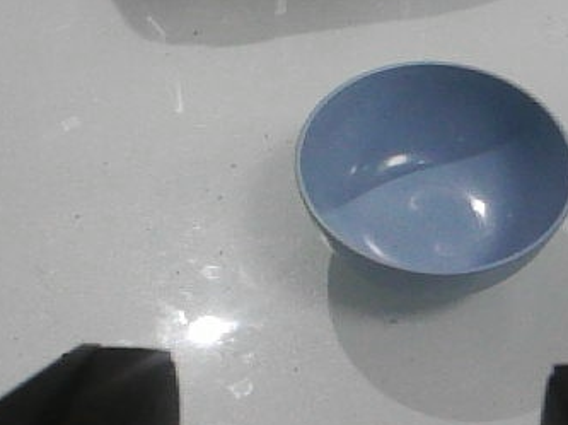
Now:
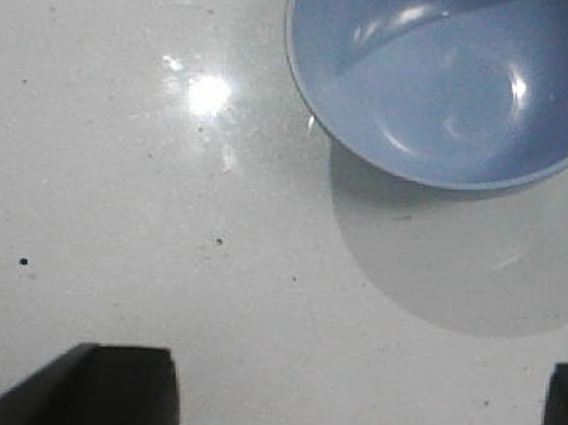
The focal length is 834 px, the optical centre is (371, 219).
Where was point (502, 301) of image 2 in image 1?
[475, 388]
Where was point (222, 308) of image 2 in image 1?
[232, 394]
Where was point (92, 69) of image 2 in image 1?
[134, 207]
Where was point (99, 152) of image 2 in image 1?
[135, 270]
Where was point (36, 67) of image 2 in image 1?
[88, 206]
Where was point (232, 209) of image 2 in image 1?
[245, 314]
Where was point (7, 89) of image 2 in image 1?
[63, 223]
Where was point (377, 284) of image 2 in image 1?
[367, 374]
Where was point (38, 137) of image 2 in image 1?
[85, 259]
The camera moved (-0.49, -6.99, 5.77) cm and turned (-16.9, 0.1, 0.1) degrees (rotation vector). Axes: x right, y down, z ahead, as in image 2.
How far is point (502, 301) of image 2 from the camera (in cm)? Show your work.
Match in image 1: (475, 388)
Lens distortion: small
With the camera's turn undone = (475, 388) rotated by (16.9, -0.1, -0.1) degrees = (472, 139)
Disparity in y = 139 - 301 = -162 px
Pixels from centre = 139 - 219 = -80 px
Depth = (focal length × move down - pixels from centre × move ahead) / disparity = (834 × (-6.99) - (-80) × 5.77) / (-162) = (-5829.66 - (-461.6)) / (-162) = -5368.06 / (-162) = 33.1 cm
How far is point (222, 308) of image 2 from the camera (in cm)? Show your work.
Match in image 1: (232, 394)
Lens distortion: small
With the camera's turn undone = (232, 394) rotated by (16.9, -0.1, -0.1) degrees = (233, 146)
Disparity in y = 146 - 308 = -162 px
Pixels from centre = 146 - 219 = -73 px
Depth = (focal length × move down - pixels from centre × move ahead) / disparity = (834 × (-6.99) - (-73) × 5.77) / (-162) = (-5829.66 - (-421.21)) / (-162) = -5408.45 / (-162) = 33.4 cm
